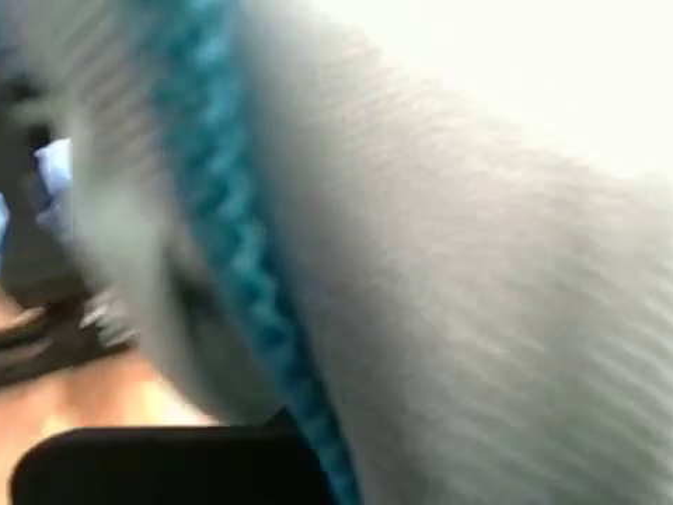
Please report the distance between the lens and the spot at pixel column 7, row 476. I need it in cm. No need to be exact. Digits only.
42

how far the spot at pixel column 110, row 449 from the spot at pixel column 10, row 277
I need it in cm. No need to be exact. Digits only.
48

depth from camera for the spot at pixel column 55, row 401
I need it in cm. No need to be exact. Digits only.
48

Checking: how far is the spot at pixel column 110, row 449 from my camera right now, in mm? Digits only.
35

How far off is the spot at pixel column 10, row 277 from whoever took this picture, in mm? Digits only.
420

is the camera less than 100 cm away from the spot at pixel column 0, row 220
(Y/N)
Y

